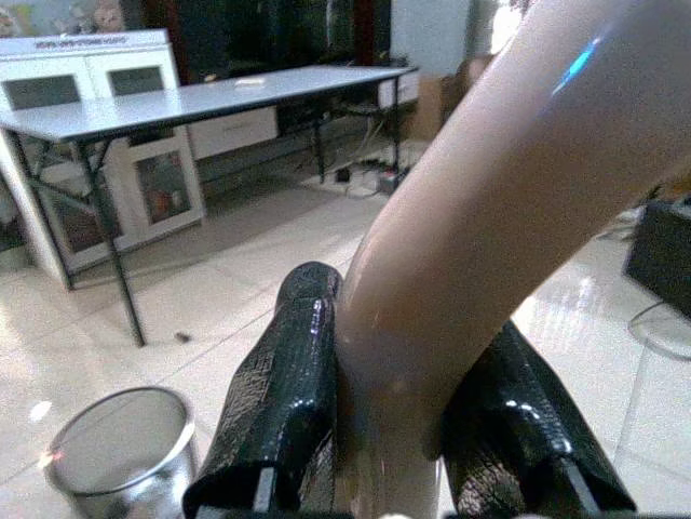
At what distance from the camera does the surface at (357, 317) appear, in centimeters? Maybe 6.1 cm.
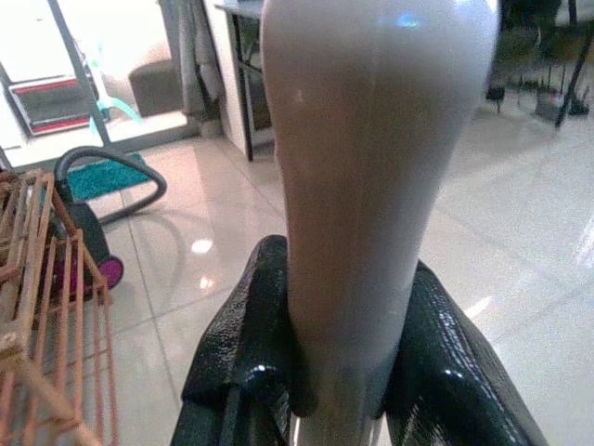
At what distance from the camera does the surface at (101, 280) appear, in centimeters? Maybe 105.4 cm.
